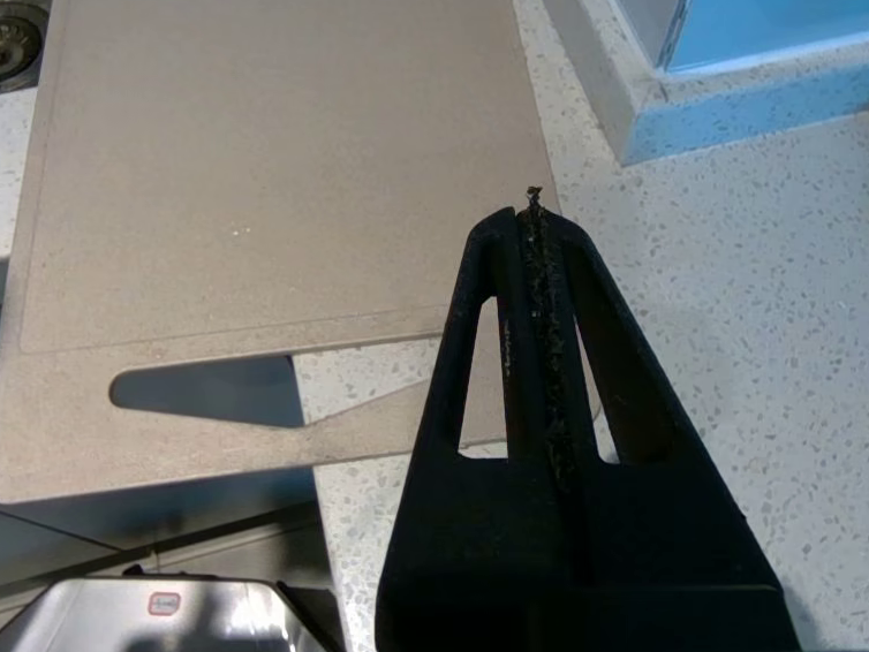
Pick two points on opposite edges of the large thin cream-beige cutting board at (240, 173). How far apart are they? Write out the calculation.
True size ≈ 25.1 cm
Endpoints: (20, 192), (547, 148)
Size in the image = √((547 - 20)² + (192 - 148)²) = 529 px
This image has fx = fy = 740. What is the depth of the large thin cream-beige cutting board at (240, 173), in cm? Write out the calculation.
Depth = focal length · true size / size in the image = 740 · 25.1 / 529 = 35.1 cm
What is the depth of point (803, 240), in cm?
32.7
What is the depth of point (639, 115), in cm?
31.6
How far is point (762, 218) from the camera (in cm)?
33.3
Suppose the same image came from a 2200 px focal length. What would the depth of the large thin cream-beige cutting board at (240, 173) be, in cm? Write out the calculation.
Depth = focal length · true size / size in the image = 2200 · 25.1 / 529 = 104.4 cm
